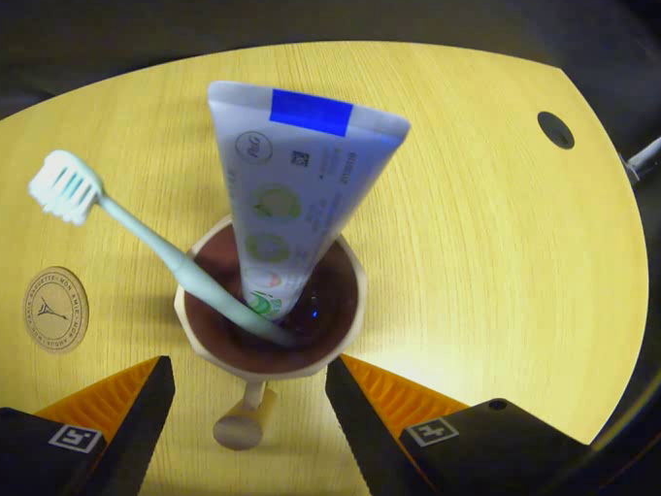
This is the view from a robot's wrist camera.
camera depth of the surface at <311, 15>: 22.9 centimetres.
camera depth of the surface at <26, 110>: 24.8 centimetres.
camera depth of the surface at <86, 277>: 21.0 centimetres.
camera depth of the surface at <447, 281>: 23.2 centimetres.
camera depth of the surface at <437, 134>: 26.5 centimetres.
camera depth of the surface at <117, 268>: 21.5 centimetres.
the surface at <510, 197> z-depth: 25.4 centimetres.
the surface at <311, 15> to the surface at <86, 277> dist: 36.1 centimetres.
